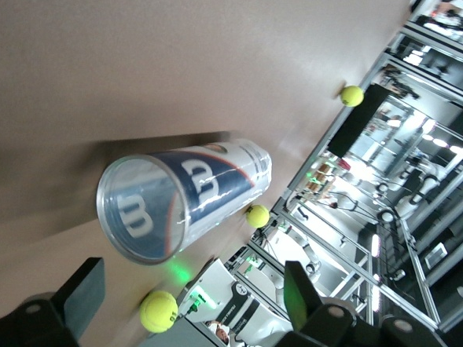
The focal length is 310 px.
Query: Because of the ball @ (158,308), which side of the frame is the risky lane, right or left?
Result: left
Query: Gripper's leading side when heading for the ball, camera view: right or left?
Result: left
